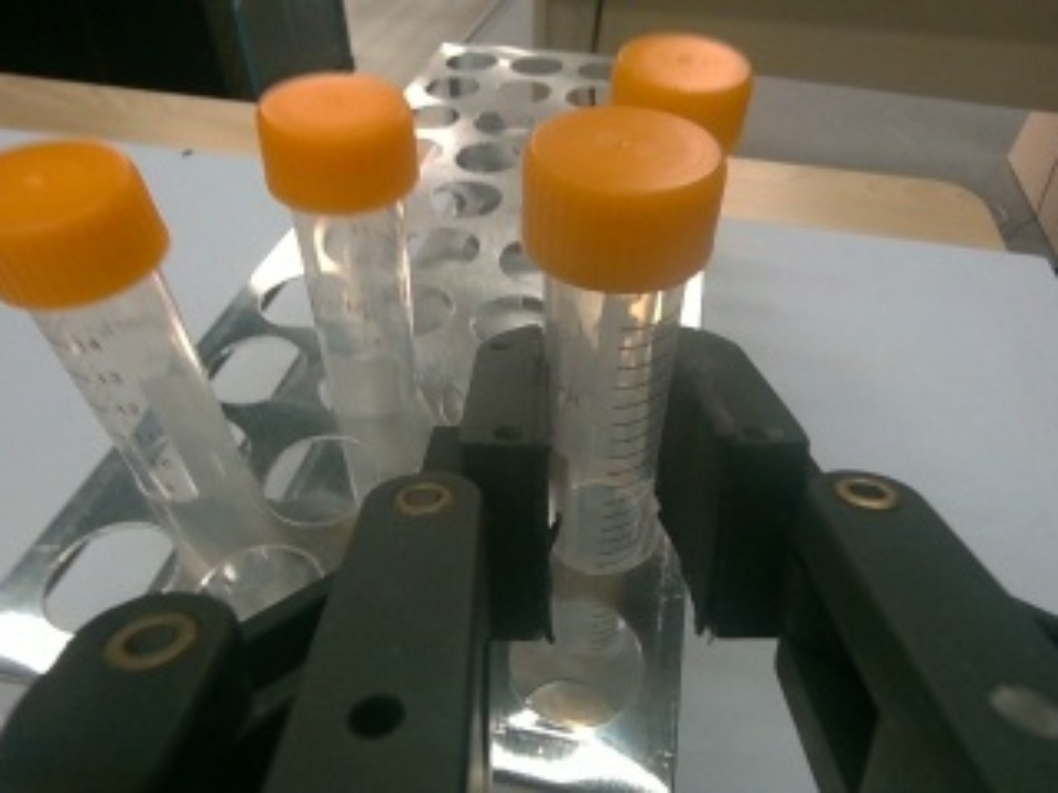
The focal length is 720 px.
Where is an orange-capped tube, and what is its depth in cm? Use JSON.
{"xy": [682, 74], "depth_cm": 10.2}
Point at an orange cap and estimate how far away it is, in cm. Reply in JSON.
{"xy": [47, 213], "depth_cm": 7.8}
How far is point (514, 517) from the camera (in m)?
0.078
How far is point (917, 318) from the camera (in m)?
0.279
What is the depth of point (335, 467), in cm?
12.1
